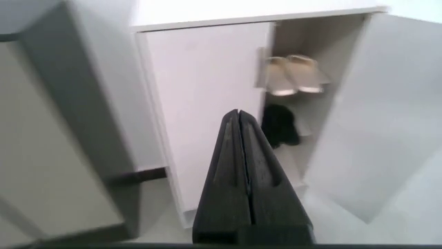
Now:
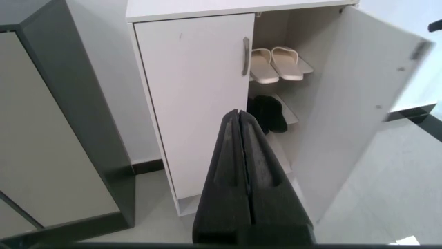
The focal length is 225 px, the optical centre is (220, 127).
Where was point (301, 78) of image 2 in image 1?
[319, 90]
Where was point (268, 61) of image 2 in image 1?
[284, 70]
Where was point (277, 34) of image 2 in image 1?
[292, 41]
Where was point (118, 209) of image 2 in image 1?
[122, 220]
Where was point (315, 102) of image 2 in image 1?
[332, 115]
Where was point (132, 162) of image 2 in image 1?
[137, 169]
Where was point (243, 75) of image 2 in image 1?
[256, 86]
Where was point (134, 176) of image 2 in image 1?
[138, 183]
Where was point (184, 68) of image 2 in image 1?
[193, 80]
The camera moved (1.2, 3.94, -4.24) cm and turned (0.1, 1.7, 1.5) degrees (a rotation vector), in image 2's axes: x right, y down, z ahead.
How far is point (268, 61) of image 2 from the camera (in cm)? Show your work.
In image 1: (284, 70)
Lens distortion: small
Corrected for the turn = (284, 70) rotated by (-0.1, -1.7, -1.5) degrees = (275, 69)
Shift in y = 69 - 61 = 8 px, too small to triangulate
Depth ≈ 75.6 cm
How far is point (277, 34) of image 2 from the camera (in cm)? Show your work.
In image 1: (292, 41)
Lens distortion: small
Corrected for the turn = (292, 41) rotated by (-0.1, -1.7, -1.5) degrees = (282, 40)
Shift in y = 40 - 34 = 6 px, too small to triangulate
Depth ≈ 89.1 cm
